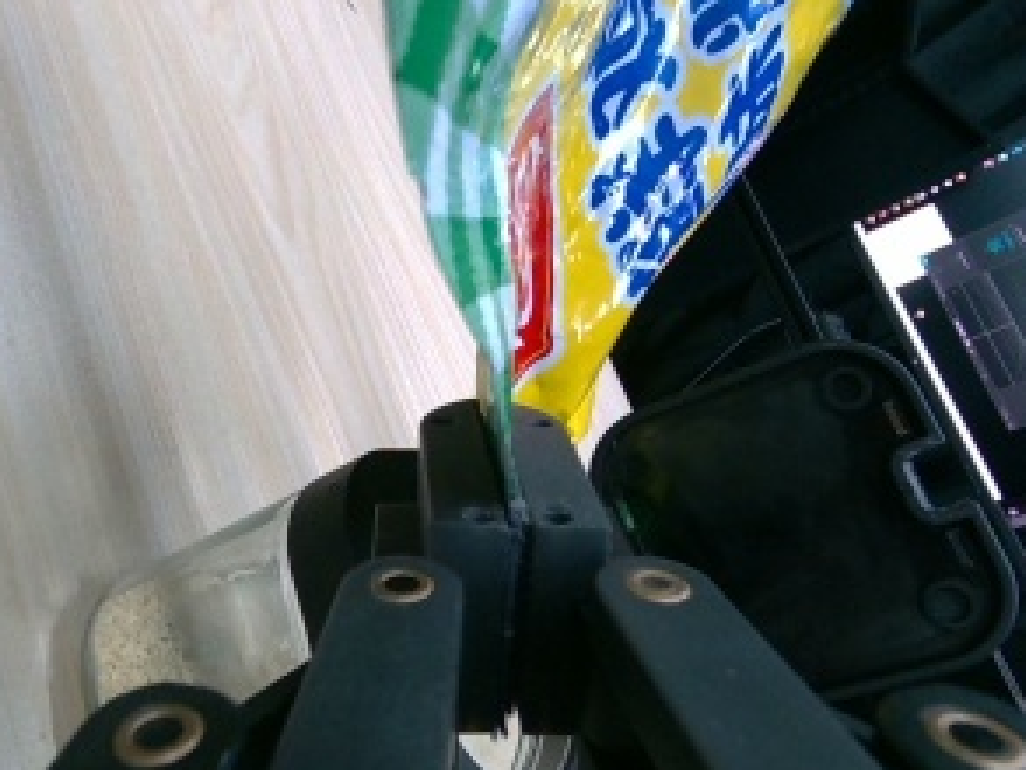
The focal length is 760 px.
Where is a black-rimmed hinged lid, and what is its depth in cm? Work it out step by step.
Location: (758, 477)
Edges: (745, 371), (868, 692)
Size in pixels = √((868 - 745)² + (692 - 371)²) = 344 px
True size ≈ 7.4 cm
Distance = focal length · true size / size in pixels = 760 · 7.4 / 344 = 16.3 cm
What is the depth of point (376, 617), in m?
0.07
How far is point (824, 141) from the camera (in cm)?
178.6
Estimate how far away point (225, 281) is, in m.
0.26
